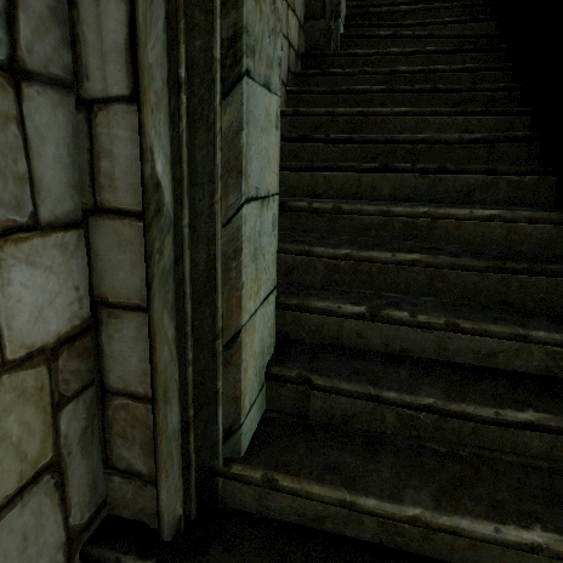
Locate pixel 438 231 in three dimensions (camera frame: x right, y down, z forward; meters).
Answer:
(0.94, -0.31, 2.30)

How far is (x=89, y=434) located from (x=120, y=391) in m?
0.20

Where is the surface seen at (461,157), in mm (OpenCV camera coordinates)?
(1300, -904, 2710)

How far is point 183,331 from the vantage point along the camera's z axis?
54.1 inches

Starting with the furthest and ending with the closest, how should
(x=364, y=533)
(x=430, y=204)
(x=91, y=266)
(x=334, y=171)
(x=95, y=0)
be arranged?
1. (x=334, y=171)
2. (x=430, y=204)
3. (x=364, y=533)
4. (x=91, y=266)
5. (x=95, y=0)

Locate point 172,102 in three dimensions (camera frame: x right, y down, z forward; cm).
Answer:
(-33, -55, 115)

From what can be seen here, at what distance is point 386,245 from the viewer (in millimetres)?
2243

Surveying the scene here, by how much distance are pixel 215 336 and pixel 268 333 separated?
16.6 inches

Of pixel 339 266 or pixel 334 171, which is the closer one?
pixel 339 266

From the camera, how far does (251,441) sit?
1.69 meters

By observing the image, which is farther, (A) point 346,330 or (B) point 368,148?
(B) point 368,148

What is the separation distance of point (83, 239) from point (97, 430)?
28.1 inches

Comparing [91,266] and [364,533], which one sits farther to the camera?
[364,533]

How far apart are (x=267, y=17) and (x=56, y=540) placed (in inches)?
76.0

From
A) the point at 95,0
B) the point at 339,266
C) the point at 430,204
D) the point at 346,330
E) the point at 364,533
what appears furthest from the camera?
the point at 430,204

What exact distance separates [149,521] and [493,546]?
121cm

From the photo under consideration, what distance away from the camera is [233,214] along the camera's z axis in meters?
1.32

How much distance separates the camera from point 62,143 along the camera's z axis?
114cm

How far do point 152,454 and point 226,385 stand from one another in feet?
1.13

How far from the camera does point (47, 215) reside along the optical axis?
113cm

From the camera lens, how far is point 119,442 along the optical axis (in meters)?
1.49

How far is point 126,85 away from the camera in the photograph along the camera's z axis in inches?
43.0

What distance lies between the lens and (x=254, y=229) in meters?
1.45
